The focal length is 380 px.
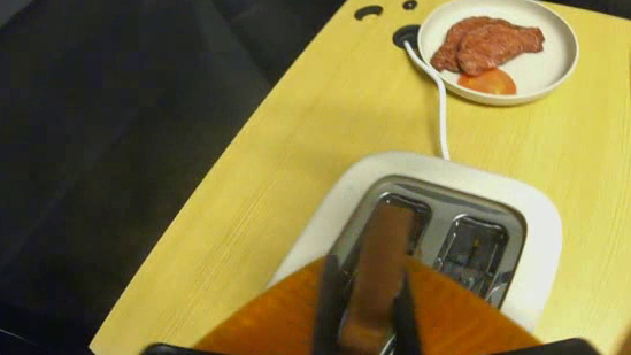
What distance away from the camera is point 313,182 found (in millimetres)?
401

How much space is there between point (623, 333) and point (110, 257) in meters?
0.92

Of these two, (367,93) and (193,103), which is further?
(193,103)

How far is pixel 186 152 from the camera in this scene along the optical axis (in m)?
0.84

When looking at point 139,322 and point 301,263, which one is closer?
point 301,263

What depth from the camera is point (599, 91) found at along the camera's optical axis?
1.110 ft

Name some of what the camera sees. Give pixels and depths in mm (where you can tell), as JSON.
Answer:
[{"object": "bread", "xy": [376, 270]}, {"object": "toaster", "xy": [430, 236], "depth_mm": 173}]

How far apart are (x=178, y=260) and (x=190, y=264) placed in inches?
0.70

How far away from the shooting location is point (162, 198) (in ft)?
2.75

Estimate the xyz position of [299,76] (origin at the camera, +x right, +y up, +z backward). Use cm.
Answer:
(-2.4, 15.7, -49.7)

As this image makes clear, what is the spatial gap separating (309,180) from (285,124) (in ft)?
0.32

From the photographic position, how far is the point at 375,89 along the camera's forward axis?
0.44 meters

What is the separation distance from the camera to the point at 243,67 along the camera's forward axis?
0.86m

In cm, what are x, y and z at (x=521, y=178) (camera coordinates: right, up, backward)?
(19.7, -0.8, -32.8)

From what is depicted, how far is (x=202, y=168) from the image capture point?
0.89 metres

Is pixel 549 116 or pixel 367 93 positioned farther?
pixel 367 93

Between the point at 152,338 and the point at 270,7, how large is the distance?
780 millimetres

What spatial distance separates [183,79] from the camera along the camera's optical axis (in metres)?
0.76
